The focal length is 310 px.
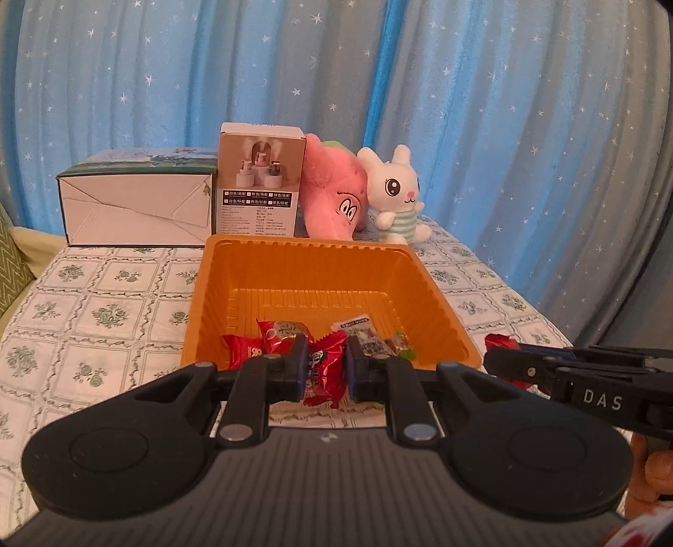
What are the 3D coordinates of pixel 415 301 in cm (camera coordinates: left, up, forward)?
(-10.9, -4.5, 38.5)

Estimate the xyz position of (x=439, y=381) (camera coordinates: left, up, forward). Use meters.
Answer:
(-0.035, -0.036, 0.089)

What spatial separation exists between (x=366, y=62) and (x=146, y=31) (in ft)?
1.86

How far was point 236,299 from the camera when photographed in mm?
383

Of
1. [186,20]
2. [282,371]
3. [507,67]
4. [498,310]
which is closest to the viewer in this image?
[282,371]

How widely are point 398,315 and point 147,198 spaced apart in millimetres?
405

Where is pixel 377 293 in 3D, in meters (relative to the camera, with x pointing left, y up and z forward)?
(-0.070, -0.038, 0.443)

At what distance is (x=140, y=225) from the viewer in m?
0.43

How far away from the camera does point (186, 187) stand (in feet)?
1.40

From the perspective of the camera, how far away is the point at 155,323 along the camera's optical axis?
0.32 meters

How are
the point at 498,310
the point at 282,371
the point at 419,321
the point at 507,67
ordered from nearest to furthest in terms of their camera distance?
the point at 282,371
the point at 419,321
the point at 498,310
the point at 507,67

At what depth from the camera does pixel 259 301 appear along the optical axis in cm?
39.0

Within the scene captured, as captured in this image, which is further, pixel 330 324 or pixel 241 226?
pixel 241 226

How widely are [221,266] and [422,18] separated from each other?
2.222 feet

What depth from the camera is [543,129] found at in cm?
66.7

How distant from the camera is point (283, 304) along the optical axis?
1.285 feet

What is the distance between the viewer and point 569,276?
37.30 inches

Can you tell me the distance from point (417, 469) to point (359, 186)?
52.5 centimetres

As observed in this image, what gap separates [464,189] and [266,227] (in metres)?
0.59

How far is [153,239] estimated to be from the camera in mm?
449

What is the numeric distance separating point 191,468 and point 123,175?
477mm

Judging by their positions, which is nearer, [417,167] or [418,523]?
[418,523]

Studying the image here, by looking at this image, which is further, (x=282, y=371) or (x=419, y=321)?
(x=419, y=321)
